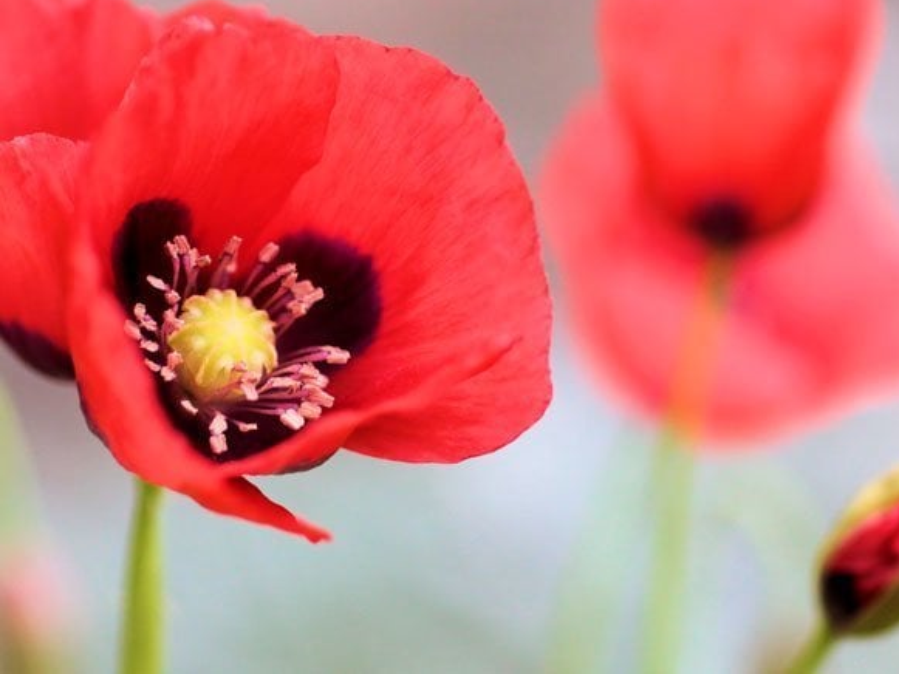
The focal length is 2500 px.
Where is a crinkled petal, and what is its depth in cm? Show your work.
Location: (225, 186)
Endpoints: (127, 464), (234, 28)
Span in pixels = √((234 − 127)² + (464 − 28)²) = 449 px
True span ≈ 5.4 cm
Distance = focal length × true span / span in pixels = 2500 × 5.4 / 449 = 30.1 cm
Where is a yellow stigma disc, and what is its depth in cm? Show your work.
Location: (222, 343)
Endpoints: (197, 398), (243, 297)
Span in pixels = √((243 − 197)² + (398 − 297)²) = 111 px
True span ≈ 1.5 cm
Distance = focal length × true span / span in pixels = 2500 × 1.5 / 111 = 33.8 cm
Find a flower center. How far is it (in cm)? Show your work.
Location: (234, 347)
Endpoints: (167, 243), (288, 433)
Span in pixels = √((288 − 167)² + (433 − 243)²) = 225 px
True span ≈ 3.0 cm
Distance = focal length × true span / span in pixels = 2500 × 3.0 / 225 = 33.3 cm
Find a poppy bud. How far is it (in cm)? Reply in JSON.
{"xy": [878, 552], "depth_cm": 35.4}
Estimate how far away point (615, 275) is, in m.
0.515
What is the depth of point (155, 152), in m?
0.302
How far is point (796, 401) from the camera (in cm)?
49.5
